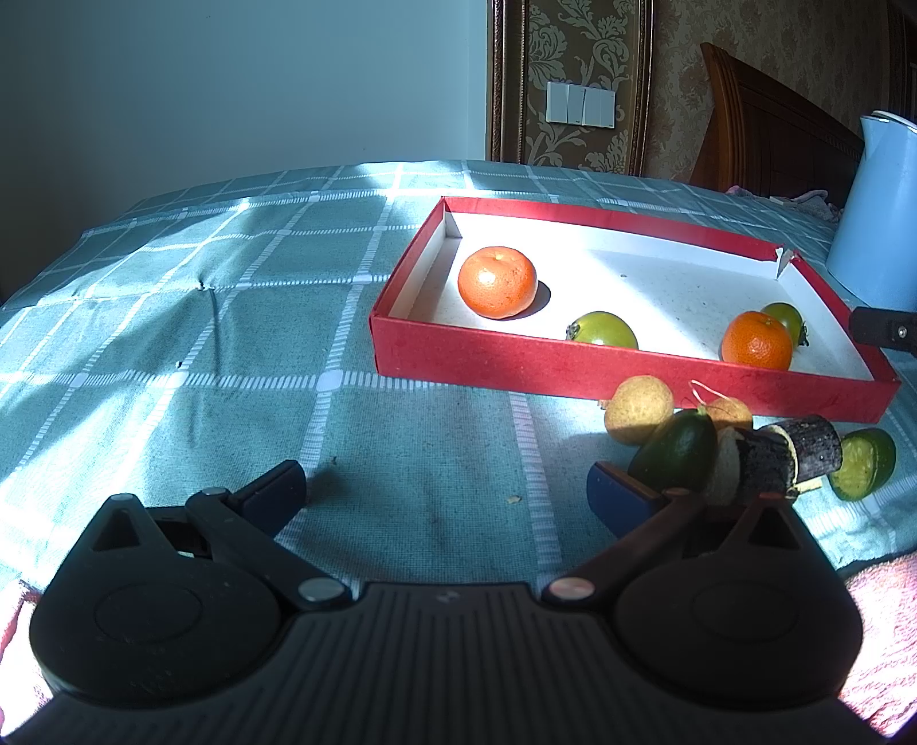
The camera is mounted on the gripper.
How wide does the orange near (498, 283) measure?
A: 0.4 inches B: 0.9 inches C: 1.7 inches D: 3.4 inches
C
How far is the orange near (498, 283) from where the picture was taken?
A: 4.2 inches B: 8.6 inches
B
